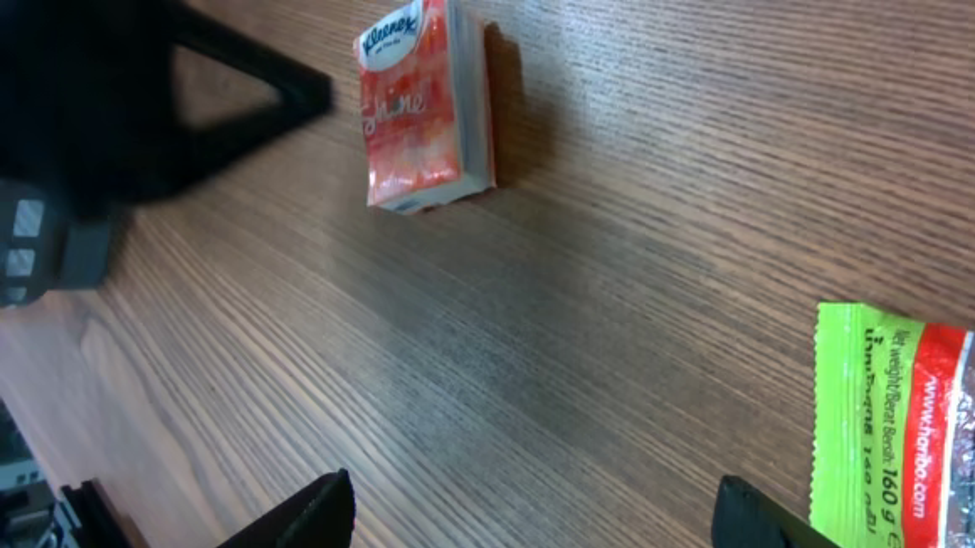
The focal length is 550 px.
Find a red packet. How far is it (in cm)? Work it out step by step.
Pixel: (421, 51)
Endpoints: (362, 111), (488, 100)
Apparent size = sqrt((488 - 362)^2 + (111 - 100)^2) = 126 px
True size: about 4.9 cm
Depth = focal length * true size / apparent size = 550 * 4.9 / 126 = 21.4 cm
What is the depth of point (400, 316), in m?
0.246
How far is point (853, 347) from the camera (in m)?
0.145
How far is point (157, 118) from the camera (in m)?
0.163
